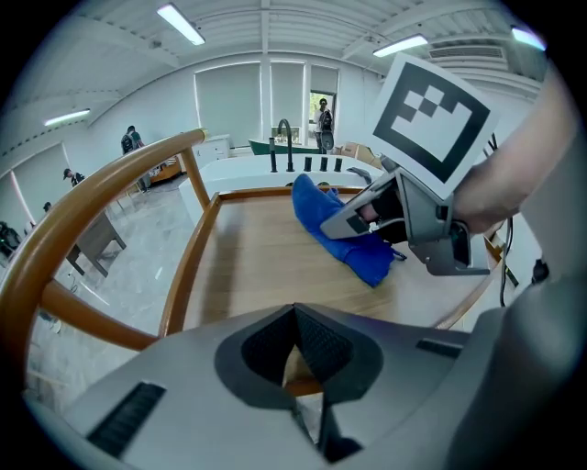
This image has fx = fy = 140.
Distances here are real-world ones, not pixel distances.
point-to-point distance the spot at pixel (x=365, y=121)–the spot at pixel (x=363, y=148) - 143 cm
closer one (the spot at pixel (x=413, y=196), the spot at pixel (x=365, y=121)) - the spot at pixel (x=413, y=196)
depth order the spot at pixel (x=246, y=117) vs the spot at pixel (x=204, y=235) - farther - the spot at pixel (x=246, y=117)
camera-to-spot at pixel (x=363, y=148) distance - 227 cm
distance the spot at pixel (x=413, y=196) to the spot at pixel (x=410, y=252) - 16 cm
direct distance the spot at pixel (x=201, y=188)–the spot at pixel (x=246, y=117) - 366 cm
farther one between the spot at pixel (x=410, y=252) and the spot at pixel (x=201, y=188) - the spot at pixel (x=201, y=188)
